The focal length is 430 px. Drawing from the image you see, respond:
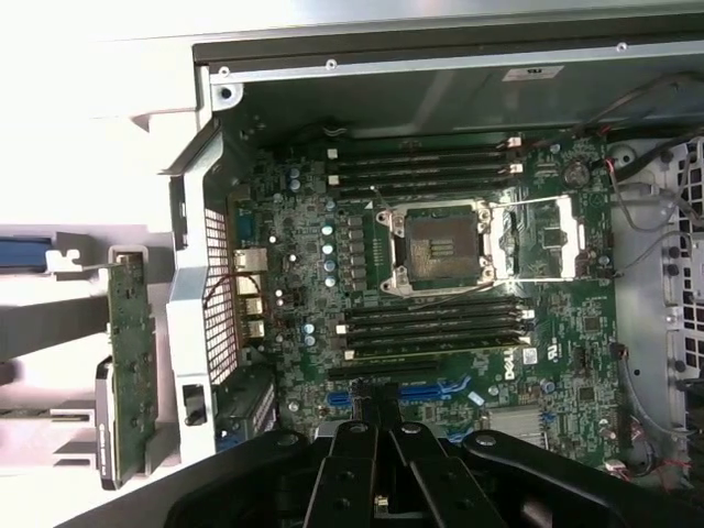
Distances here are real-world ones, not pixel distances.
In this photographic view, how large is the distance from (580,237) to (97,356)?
0.391m

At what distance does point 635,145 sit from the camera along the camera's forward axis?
1.203ft

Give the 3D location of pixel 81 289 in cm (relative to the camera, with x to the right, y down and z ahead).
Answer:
(-22.7, 1.7, 36.2)

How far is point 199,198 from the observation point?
21.5cm

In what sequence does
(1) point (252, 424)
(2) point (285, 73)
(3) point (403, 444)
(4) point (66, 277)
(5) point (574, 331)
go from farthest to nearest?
(5) point (574, 331) > (4) point (66, 277) > (1) point (252, 424) > (2) point (285, 73) > (3) point (403, 444)

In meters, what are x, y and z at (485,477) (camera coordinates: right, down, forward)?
(0.031, 0.048, 0.098)

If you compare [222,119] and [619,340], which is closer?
[222,119]

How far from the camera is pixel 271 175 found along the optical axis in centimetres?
34.7

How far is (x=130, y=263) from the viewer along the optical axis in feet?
1.016

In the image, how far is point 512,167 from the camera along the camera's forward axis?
334 millimetres

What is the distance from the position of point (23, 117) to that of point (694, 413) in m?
0.578

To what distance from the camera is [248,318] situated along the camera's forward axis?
13.35 inches

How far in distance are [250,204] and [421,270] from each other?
0.147 metres

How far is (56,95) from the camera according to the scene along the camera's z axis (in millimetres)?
363

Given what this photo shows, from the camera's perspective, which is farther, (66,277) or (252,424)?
(66,277)

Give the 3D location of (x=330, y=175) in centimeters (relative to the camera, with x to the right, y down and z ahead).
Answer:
(-1.6, -7.2, 33.3)

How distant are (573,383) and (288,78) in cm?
32.2

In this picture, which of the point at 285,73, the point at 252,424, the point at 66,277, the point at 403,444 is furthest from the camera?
the point at 66,277

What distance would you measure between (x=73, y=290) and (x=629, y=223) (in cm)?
45.4

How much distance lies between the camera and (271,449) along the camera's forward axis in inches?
3.81

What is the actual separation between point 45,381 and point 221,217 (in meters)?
0.221

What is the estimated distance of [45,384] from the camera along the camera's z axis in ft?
1.190

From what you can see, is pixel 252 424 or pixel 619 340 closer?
pixel 252 424
